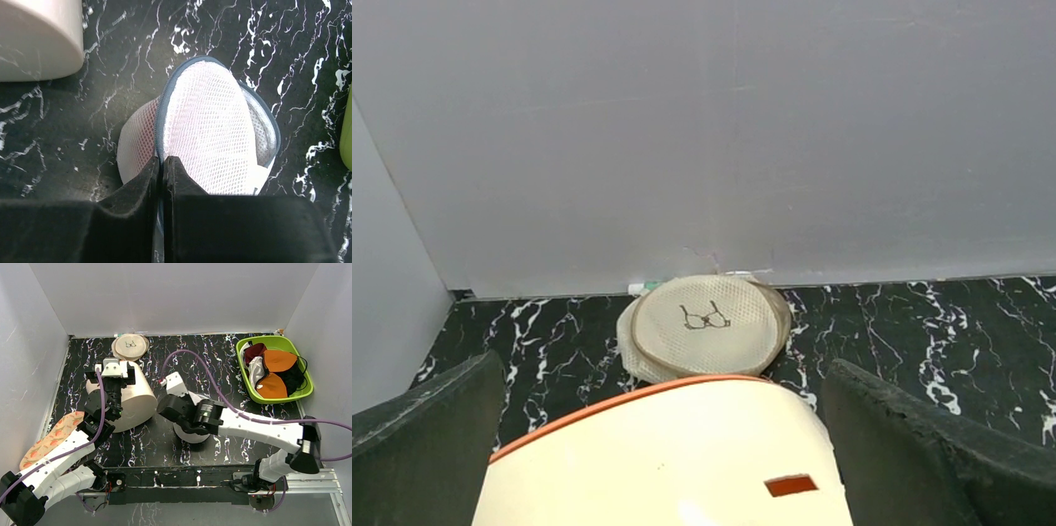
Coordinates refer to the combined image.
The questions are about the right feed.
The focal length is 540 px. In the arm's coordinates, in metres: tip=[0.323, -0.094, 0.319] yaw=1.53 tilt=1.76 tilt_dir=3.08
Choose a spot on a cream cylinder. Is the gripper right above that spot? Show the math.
Cream cylinder: pixel (673, 501)
Spot straight below the gripper: (683, 499)
Offset right in the picture ≈ -0.004 m
Offset up in the picture ≈ -0.001 m
Picture right, in the arm's axes = (cos(yaw), sin(yaw)) = (cos(1.53), sin(1.53)) = (0.041, 0.999)
Picture up, in the arm's axes = (-sin(yaw), cos(yaw)) = (-0.999, 0.041)
Move = offset right × picture right + offset up × picture up = -0.004 × (0.041, 0.999) + (-0.001) × (-0.999, 0.041) = (0.001, -0.004) m
New position = tip + move = (0.323, -0.094) + (0.001, -0.004) = (0.324, -0.098) m
Length of the move = √(0.001² + (-0.004)²) = 0.004 m
Lined up (within 0.02 m)? 0.004 < 0.02, so yes
